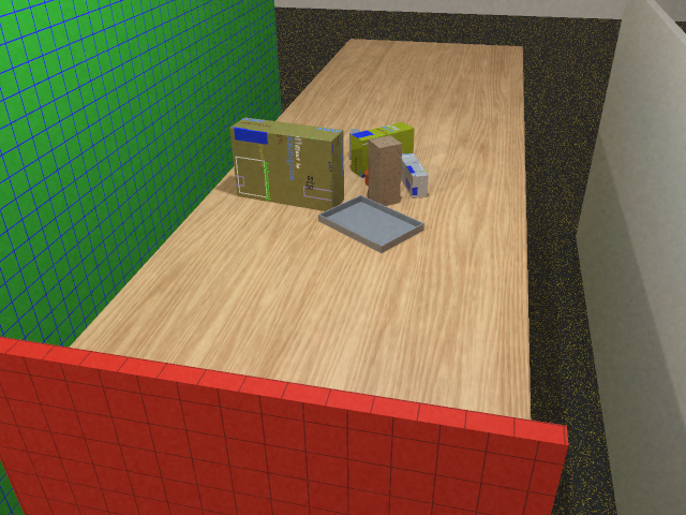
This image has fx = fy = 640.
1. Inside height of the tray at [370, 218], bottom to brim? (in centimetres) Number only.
1.0
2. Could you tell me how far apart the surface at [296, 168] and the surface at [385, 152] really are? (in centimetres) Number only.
14.0
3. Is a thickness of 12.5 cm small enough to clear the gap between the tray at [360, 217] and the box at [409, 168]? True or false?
False.
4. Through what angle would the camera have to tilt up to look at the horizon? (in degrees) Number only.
32
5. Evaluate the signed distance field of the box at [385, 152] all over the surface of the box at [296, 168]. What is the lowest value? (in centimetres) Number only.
3.9
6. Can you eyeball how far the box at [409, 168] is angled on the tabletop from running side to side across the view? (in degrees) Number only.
81
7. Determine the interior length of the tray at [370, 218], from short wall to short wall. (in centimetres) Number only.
13.0
